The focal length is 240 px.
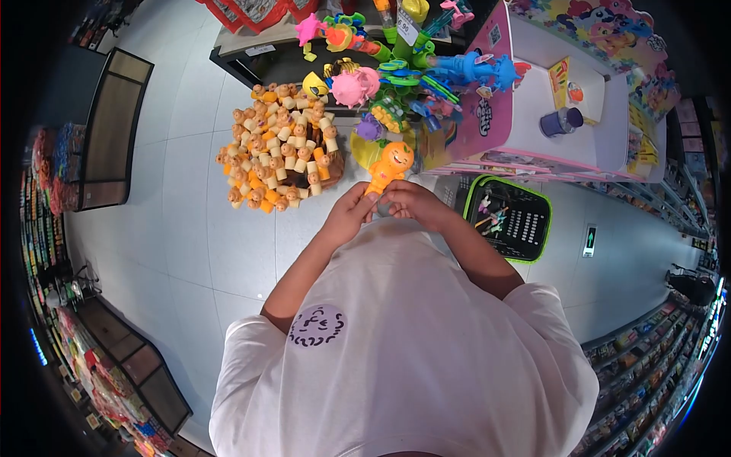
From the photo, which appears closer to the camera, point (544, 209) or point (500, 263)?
point (500, 263)

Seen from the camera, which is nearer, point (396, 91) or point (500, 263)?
point (500, 263)

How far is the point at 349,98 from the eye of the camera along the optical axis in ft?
1.036

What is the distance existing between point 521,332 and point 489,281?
6.24 inches

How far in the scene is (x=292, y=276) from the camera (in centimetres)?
39.6

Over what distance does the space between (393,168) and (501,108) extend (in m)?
0.253

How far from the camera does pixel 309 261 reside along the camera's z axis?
0.402 m

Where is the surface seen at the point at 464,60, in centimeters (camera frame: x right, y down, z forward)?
(14.2, -26.7, 29.1)

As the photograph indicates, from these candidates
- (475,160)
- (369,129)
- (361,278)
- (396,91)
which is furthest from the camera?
(475,160)

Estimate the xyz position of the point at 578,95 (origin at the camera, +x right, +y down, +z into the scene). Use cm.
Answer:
(57.4, -36.9, 39.8)

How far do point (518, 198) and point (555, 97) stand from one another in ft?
2.701

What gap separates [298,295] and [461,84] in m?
0.519

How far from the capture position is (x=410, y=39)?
25.9cm

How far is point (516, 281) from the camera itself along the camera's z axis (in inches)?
14.28

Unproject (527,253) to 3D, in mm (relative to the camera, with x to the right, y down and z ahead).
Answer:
(794, 151, 1051)

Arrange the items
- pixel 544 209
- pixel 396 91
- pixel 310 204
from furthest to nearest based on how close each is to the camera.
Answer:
pixel 310 204, pixel 544 209, pixel 396 91

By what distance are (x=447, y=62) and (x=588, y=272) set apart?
217.5 cm

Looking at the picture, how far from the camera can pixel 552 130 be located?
16.33 inches

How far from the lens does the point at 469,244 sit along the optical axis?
15.72 inches

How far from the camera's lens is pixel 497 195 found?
129.1cm

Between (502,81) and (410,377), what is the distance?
39.9 cm

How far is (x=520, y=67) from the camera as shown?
360mm

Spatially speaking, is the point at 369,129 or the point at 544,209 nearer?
the point at 369,129
